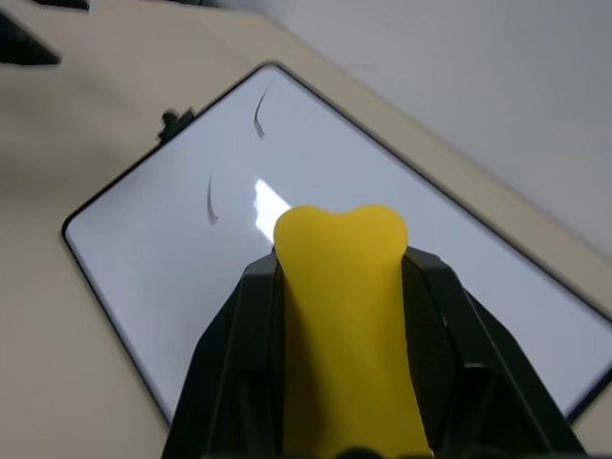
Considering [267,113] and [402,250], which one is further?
[267,113]

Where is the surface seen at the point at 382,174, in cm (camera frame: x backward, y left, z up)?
(-24.1, -5.2, 3.5)

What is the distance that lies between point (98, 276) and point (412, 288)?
21.9cm

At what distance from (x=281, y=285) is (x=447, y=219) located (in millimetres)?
163

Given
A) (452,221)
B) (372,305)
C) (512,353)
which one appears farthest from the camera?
(452,221)

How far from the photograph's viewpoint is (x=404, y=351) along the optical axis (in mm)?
85

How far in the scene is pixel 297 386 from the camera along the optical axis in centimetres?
8.6

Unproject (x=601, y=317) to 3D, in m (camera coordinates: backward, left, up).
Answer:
(-0.189, -0.152, -0.045)

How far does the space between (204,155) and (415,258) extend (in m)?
0.214

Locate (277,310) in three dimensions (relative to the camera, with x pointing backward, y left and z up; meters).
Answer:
(-0.079, 0.005, -0.017)

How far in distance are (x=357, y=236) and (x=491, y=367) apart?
0.135ft

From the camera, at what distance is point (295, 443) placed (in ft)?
0.272

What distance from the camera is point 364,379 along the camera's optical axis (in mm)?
82

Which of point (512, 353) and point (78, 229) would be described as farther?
point (78, 229)

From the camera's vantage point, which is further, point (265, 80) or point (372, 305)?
point (265, 80)

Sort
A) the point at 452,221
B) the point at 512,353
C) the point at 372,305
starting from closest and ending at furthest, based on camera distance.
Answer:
the point at 512,353, the point at 372,305, the point at 452,221

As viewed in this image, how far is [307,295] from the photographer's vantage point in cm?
8.7

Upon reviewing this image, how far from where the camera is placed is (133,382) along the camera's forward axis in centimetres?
22.1

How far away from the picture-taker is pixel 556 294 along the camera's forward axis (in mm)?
196

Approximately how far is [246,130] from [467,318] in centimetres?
23.5

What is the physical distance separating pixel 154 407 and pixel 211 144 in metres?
0.174

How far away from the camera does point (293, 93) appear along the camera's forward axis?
27.9 cm

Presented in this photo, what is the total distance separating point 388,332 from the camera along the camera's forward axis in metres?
0.086
